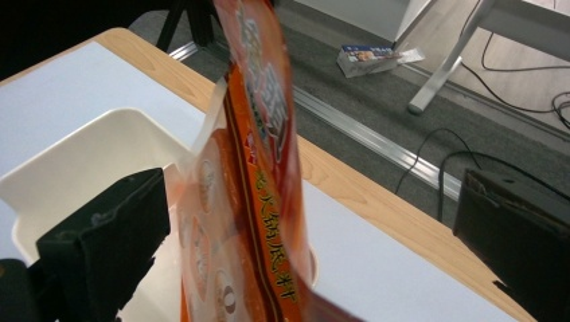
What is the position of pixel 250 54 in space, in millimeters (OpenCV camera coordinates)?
(-16, -52, 142)

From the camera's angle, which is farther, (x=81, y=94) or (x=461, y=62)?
(x=461, y=62)

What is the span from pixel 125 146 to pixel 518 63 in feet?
6.26

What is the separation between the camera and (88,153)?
0.27m

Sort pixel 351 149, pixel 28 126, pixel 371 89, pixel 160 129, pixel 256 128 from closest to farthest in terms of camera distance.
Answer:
pixel 256 128 → pixel 160 129 → pixel 28 126 → pixel 351 149 → pixel 371 89

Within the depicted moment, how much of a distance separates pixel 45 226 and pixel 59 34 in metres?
1.13

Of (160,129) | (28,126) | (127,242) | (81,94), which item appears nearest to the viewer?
(127,242)

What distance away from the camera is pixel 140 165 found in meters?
0.32

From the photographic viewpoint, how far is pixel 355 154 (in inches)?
45.72

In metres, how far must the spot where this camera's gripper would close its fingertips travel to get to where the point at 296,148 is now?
0.02

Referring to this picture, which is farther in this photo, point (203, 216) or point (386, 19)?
point (386, 19)

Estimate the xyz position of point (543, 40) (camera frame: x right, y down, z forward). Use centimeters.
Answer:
(95.2, -44.0, 106.7)

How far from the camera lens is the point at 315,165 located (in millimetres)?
380

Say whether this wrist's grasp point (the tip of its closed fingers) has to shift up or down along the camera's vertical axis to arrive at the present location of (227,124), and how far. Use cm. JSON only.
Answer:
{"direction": "up", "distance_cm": 2.8}

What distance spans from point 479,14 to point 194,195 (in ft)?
4.51

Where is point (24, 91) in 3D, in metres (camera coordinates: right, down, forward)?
(-0.357, -0.095, 0.399)

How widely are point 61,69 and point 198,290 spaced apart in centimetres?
41.8

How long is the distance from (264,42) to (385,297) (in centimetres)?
25.7

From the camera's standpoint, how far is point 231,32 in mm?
154

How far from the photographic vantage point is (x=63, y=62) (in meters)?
0.44

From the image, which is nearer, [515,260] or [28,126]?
[515,260]

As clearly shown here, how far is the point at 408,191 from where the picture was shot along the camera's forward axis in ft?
3.55

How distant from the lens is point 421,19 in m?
1.67

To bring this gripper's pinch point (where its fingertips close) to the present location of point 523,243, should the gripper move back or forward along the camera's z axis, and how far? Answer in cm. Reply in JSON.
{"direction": "back", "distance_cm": 4.8}

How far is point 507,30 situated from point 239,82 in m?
1.37

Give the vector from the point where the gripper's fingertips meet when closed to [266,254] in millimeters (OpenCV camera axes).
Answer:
(-17, 35, 17)

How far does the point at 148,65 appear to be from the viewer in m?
0.47
